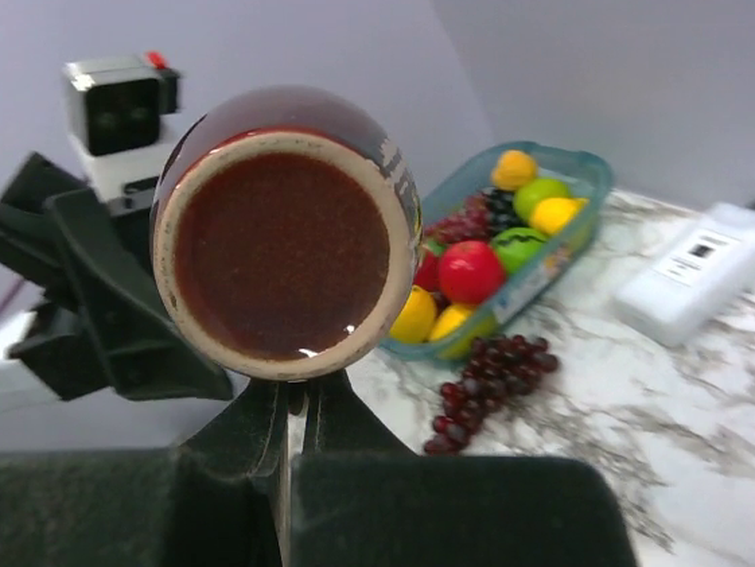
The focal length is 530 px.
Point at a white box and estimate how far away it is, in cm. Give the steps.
Location: (689, 284)
Opposite edges: (669, 242), (723, 309)
Apparent span = √((723 − 669)² + (309 − 242)²) = 86 px
Actual span ≈ 8.6 cm
Distance = focal length × actual span / apparent span = 530 × 8.6 / 86 = 53.0 cm
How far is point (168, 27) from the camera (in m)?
0.658
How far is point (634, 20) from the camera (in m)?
0.527
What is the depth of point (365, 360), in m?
0.782
